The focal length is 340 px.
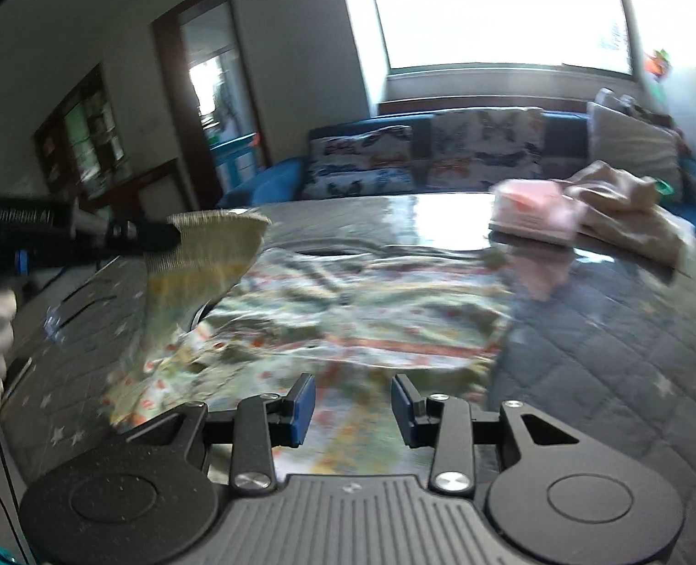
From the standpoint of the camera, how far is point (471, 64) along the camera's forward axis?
2161 millimetres

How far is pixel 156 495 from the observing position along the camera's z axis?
4.5 cm

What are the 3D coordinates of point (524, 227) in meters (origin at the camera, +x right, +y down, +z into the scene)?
(0.229, -0.074, 0.397)

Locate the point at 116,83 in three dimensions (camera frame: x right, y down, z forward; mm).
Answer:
(-2313, -2034, 2379)

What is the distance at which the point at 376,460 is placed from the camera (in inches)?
7.53

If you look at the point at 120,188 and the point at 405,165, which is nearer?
the point at 405,165

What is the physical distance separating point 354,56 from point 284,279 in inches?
77.74

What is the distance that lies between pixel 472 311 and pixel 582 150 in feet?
6.08

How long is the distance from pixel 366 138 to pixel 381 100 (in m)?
0.65

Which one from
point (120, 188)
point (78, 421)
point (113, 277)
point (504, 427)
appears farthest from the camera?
point (120, 188)

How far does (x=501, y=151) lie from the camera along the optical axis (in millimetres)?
1584

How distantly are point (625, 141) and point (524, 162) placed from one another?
0.64m

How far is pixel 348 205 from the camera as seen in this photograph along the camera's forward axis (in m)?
0.64

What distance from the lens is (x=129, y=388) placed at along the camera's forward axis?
28.6 cm

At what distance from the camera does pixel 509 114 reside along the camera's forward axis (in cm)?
151.3

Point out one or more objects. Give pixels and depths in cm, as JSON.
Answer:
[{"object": "sofa", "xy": [443, 152], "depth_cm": 173.6}, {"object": "pink packet", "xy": [530, 211], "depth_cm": 39.0}, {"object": "grey quilted table", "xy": [604, 349], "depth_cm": 22.4}, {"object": "small patterned shirt", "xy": [375, 312], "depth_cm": 33.2}, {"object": "beige cloth", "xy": [627, 211], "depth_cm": 36.2}]

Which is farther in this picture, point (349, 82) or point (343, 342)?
point (349, 82)

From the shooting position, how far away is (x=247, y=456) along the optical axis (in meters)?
0.06
